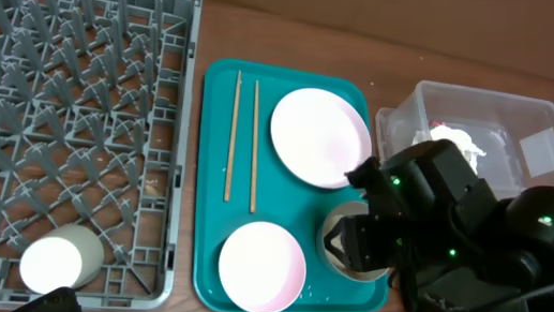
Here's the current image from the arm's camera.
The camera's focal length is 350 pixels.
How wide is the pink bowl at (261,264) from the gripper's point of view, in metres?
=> 0.120
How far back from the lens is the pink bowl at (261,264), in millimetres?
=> 481
